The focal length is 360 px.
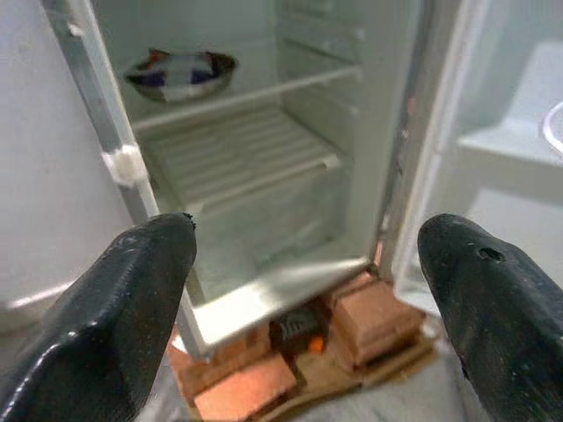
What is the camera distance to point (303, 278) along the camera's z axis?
2.429 ft

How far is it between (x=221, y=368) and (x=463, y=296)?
72.6 cm

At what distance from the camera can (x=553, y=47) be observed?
1.304 feet

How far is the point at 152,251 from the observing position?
0.239 feet

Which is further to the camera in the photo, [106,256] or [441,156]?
[441,156]

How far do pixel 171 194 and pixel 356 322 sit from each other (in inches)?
17.68

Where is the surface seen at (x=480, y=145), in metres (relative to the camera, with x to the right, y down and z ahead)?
(0.243, -0.082, 0.433)

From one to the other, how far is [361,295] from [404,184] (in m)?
0.294

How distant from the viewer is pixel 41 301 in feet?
2.869

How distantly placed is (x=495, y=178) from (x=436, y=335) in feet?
1.895

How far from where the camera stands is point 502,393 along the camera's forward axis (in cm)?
6.5

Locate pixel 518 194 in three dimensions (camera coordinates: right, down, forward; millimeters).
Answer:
(314, -23, 468)

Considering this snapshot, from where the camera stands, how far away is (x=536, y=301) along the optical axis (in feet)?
0.201

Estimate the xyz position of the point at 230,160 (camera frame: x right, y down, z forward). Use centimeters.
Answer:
(-9.4, -9.2, 63.4)

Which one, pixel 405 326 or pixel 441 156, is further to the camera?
pixel 405 326

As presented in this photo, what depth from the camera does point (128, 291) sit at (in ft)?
0.204

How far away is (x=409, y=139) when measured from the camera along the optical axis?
552 mm

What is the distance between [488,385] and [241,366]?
0.757 meters

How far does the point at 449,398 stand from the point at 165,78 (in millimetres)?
861

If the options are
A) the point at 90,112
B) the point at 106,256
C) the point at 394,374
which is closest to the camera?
the point at 106,256

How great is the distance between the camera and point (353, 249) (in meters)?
0.790

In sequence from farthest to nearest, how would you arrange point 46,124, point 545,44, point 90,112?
point 46,124 > point 545,44 > point 90,112

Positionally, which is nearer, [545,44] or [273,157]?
[545,44]
